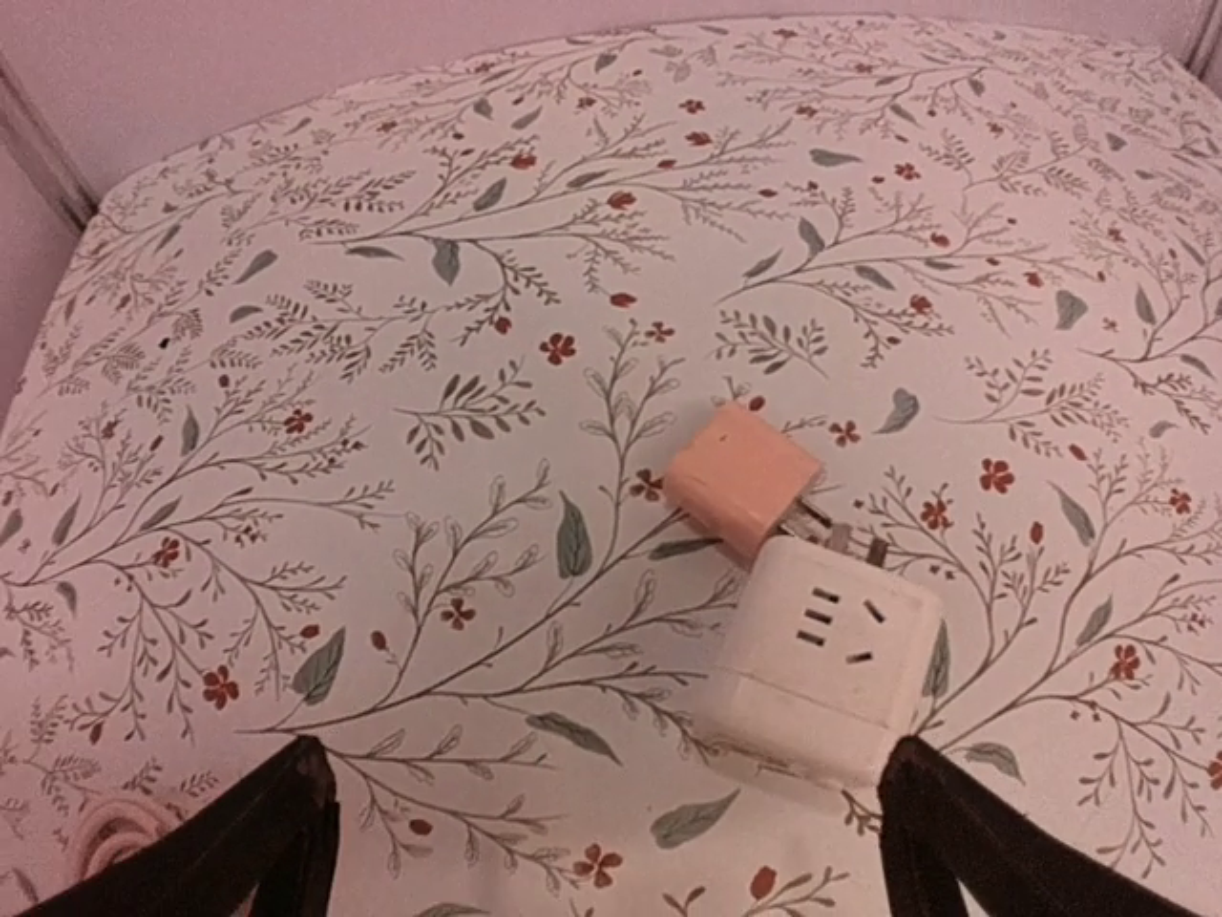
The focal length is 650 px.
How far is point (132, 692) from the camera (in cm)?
22.3
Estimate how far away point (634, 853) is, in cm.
18.5
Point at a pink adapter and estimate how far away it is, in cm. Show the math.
Pixel: (743, 478)
Edge pixels: (692, 440), (788, 515)
Size in the image = sqrt((788 - 692)^2 + (515 - 440)^2) = 122 px
True size: about 4.3 cm
Distance from the camera = focal length * true size / size in the image = 650 * 4.3 / 122 = 22.9 cm
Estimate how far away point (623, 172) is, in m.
0.35
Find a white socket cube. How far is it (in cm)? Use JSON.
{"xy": [825, 660], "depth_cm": 15.7}
